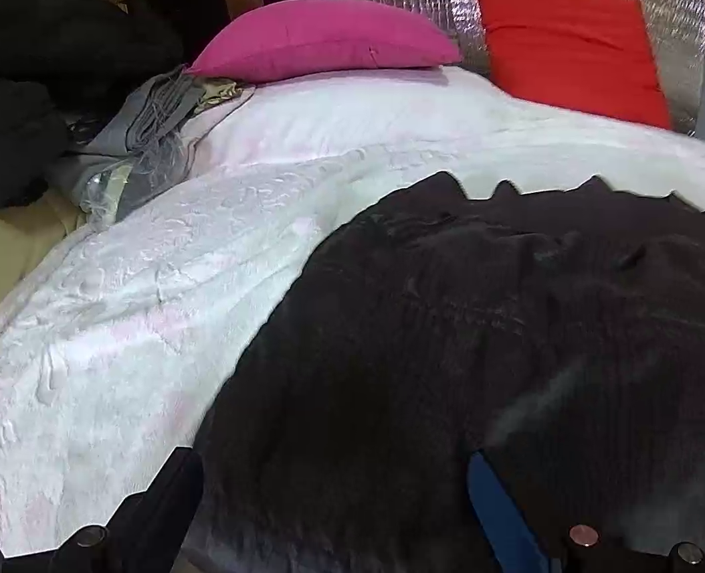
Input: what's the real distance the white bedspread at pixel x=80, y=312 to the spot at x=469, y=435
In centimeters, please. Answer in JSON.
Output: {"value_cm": 33.6}
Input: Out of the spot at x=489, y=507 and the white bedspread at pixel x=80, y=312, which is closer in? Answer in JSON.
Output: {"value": "spot at x=489, y=507"}
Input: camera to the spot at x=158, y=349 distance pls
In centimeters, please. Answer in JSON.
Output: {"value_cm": 24.0}
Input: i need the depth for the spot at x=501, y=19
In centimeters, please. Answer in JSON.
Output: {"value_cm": 70.2}
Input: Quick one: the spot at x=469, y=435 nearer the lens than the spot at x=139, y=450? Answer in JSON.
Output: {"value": true}
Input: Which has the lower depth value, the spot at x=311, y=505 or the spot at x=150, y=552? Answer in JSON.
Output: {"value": "spot at x=150, y=552"}
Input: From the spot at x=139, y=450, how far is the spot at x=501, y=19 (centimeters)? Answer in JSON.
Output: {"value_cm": 94.9}
